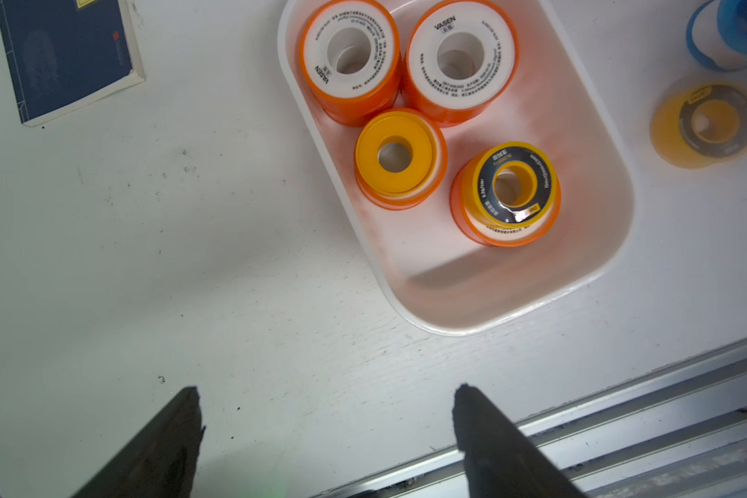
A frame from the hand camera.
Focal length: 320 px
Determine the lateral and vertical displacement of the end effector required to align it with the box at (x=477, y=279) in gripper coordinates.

Right by 11.0 cm / down by 5.9 cm.

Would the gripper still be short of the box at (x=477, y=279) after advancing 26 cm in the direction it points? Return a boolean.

False

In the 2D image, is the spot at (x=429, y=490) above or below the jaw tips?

Below.

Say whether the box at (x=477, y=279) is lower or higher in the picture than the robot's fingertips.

Higher.

